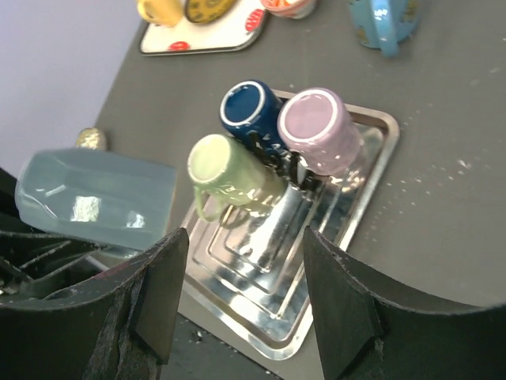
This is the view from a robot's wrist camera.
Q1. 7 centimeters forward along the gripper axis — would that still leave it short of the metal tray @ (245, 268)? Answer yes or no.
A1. yes

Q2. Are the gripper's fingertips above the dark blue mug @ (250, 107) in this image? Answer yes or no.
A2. No.

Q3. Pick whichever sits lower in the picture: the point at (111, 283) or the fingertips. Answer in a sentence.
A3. The point at (111, 283) is lower in the picture.

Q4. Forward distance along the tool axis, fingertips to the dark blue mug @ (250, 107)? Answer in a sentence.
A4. Measured along the approach axis, the fingertips are short of the dark blue mug @ (250, 107) by 10.9 inches.

